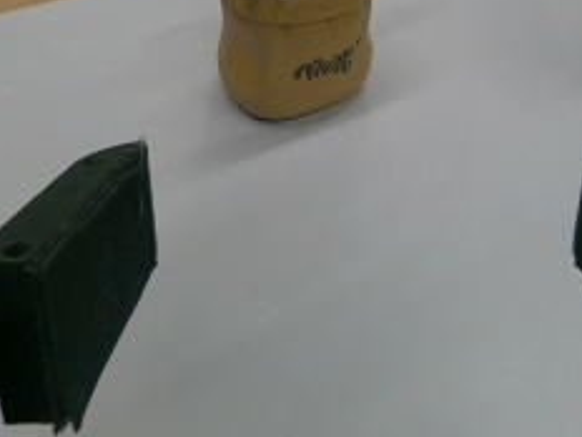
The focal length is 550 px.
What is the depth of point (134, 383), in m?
0.194
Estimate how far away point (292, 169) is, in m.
0.270
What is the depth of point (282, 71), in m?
0.271
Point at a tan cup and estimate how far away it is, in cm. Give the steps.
Pixel: (294, 43)
Opposite edges: (224, 23), (367, 23)
Size in pixels = 367 - 224 = 143 px
Physical size ≈ 7.2 cm
Distance from the camera = focal length × physical size / size in pixels = 550 × 7.2 / 143 = 27.7 cm
